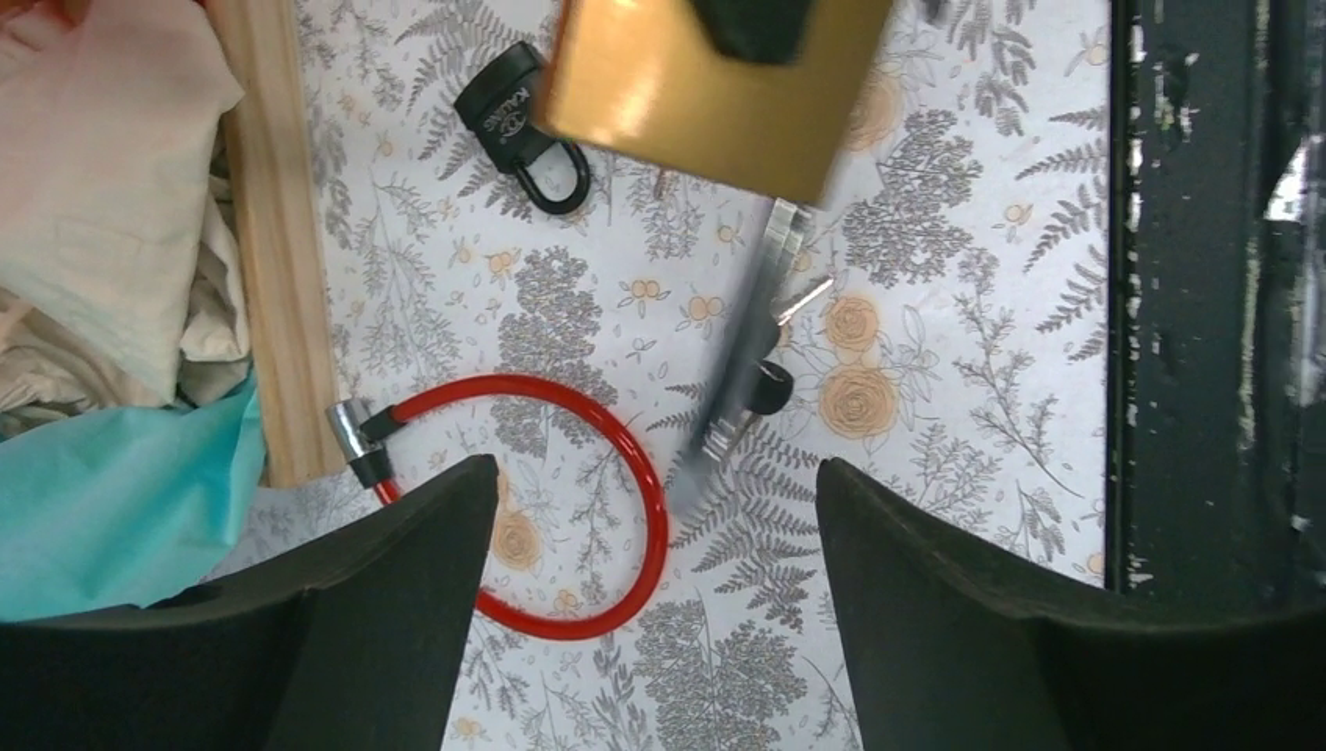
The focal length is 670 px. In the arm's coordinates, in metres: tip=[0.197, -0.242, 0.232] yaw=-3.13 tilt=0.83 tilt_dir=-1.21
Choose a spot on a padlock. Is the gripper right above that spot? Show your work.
Padlock: at (494, 110)
Going straight down, the gripper lands at: (808, 374)
Offset right in the picture: about -0.169 m
Offset up in the picture: about 0.142 m
Picture right, in the arm's axes = (cos(yaw), sin(yaw)) = (cos(-3.13), sin(-3.13)) = (-1.000, -0.012)
Picture up, in the arm's axes = (-sin(yaw), cos(yaw)) = (0.012, -1.000)
Move = offset right * picture right + offset up * picture up = -0.169 * (-1.000, -0.012) + 0.142 * (0.012, -1.000) = (0.171, -0.140) m
Target = tip + move = (0.197, -0.242) + (0.171, -0.140) = (0.368, -0.382) m
Distance to move = sqrt(0.171^2 + (-0.140)^2) = 0.221 m
Lined up (within 0.02 m)? 0.221 >= 0.02, so no
